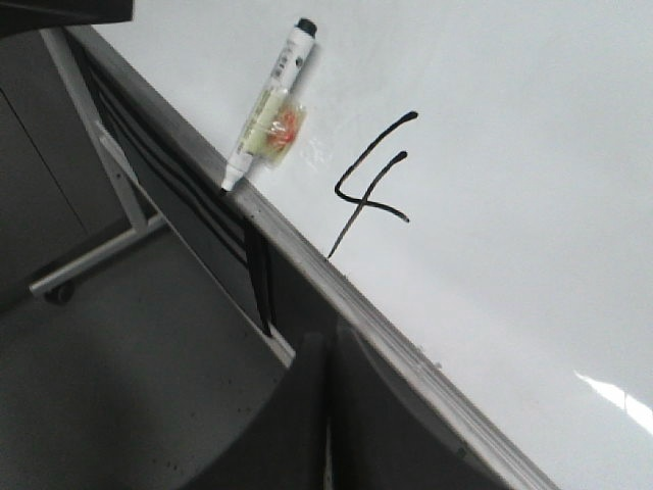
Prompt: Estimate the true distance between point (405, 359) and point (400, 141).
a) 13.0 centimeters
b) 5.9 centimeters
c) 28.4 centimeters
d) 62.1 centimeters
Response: a

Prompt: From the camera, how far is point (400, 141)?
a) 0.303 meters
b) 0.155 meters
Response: a

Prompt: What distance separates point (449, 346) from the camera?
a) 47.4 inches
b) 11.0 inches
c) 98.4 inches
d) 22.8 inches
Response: b

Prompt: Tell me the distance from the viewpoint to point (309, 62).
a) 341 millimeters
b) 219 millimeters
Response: a

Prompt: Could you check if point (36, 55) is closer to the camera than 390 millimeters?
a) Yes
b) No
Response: b

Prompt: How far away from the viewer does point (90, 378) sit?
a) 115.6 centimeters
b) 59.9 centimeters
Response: a

